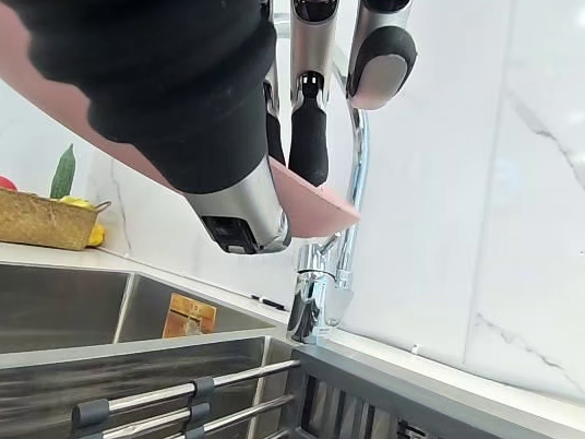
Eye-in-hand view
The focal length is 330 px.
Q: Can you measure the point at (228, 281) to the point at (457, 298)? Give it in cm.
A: 38 centimeters
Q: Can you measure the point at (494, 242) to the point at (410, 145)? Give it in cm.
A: 16 centimeters
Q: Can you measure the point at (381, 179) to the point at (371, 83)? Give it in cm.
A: 36 centimeters
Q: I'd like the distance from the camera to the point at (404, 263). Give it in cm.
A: 45 centimeters
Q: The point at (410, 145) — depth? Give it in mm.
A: 467 millimeters
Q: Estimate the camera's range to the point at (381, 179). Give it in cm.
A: 48 centimeters
